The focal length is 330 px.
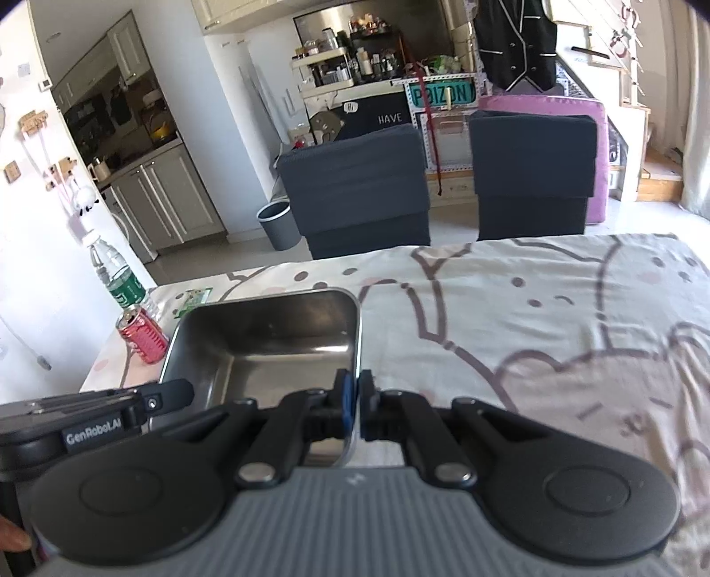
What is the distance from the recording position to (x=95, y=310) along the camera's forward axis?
908mm

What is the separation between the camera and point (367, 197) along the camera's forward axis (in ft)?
2.852

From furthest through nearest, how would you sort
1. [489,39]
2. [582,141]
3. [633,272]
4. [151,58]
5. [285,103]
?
[285,103] → [151,58] → [489,39] → [582,141] → [633,272]

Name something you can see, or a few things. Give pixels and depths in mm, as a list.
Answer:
- patterned tablecloth (555, 320): 365 mm
- pan (271, 351): 206 mm

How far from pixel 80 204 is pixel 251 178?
131.5 cm

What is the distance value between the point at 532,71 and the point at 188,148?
2157mm

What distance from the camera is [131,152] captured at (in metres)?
2.263

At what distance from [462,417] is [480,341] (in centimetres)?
32.4

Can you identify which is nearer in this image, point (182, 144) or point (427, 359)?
point (427, 359)

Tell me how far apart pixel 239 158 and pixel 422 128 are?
115.8 cm

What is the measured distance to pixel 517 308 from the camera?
396 millimetres

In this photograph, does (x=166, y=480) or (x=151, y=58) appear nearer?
(x=166, y=480)

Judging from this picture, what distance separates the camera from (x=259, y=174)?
2.017 meters

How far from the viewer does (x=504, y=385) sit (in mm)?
327

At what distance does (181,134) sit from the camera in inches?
70.25

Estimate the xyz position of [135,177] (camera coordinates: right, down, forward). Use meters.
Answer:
(-1.711, -0.969, 2.030)

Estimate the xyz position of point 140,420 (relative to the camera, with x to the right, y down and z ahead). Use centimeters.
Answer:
(-11.7, 6.5, 14.4)

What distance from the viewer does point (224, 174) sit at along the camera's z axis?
1.998 metres
